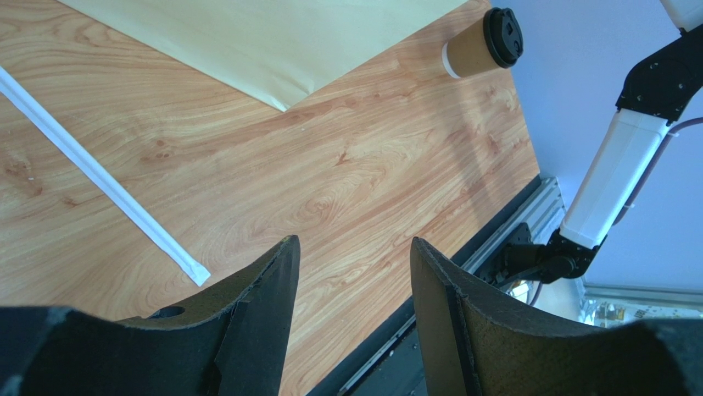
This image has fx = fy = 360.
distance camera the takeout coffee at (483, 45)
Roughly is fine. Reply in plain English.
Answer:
I'd estimate 0.51 meters.
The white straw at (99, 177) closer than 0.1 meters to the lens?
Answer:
no
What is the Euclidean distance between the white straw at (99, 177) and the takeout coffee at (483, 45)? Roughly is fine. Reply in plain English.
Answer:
Around 0.50 meters, point to point.
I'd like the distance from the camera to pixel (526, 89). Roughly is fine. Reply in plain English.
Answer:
Pixel (526, 89) sits about 0.78 meters away.
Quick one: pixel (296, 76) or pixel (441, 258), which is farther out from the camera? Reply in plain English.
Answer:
Pixel (296, 76) is the more distant one.
